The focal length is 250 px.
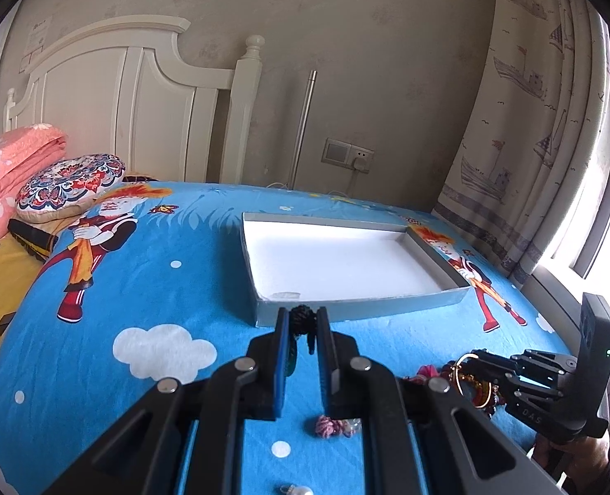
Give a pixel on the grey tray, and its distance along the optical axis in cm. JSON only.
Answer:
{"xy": [436, 302], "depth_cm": 28.7}

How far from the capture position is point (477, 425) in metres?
0.040

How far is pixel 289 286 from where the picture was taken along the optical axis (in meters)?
0.273

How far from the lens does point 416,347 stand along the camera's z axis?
0.233 meters

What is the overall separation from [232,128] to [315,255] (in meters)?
0.598

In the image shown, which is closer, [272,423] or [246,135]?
[272,423]

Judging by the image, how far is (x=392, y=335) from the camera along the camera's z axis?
0.243 m

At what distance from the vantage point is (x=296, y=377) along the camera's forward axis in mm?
182

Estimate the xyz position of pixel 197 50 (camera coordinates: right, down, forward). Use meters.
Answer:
(-0.367, -0.687, 0.620)

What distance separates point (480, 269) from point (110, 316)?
614 millimetres

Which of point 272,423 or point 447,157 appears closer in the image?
point 272,423

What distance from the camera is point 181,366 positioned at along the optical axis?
16.3 centimetres

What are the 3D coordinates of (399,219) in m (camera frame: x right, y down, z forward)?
(0.219, -0.066, 0.560)

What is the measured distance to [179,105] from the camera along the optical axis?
26.68 inches

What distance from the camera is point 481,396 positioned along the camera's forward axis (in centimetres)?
17.3

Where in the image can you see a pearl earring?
(298, 494)

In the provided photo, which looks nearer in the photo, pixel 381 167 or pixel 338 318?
pixel 338 318

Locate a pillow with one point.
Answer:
(71, 186)

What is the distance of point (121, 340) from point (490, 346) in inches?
16.16

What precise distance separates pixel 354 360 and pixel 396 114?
927 mm
